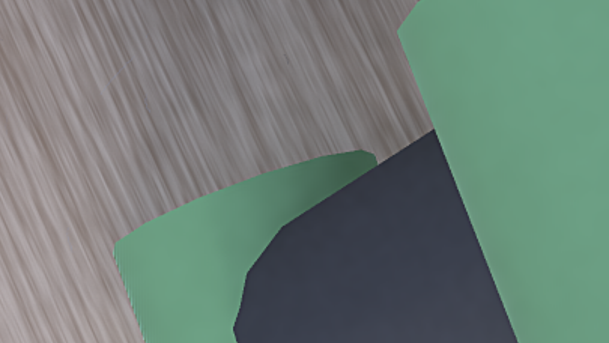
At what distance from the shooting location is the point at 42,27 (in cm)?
81.2

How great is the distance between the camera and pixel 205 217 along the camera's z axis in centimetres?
55.2

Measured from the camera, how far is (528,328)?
38.8 centimetres

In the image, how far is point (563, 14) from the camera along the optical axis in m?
0.361

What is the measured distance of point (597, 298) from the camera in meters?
0.361

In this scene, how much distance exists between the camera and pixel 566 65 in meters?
0.361

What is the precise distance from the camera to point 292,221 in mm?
540
